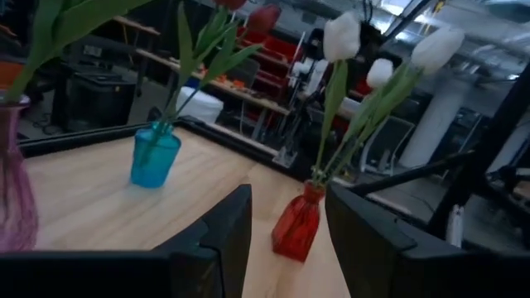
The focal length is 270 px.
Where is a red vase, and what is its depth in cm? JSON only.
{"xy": [296, 224], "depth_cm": 38.0}
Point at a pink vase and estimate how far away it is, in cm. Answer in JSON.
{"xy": [19, 220], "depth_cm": 23.0}
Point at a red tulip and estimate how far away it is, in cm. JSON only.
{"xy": [263, 16], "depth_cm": 37.1}
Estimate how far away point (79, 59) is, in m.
3.042
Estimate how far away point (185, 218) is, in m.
0.388
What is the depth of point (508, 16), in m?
3.310
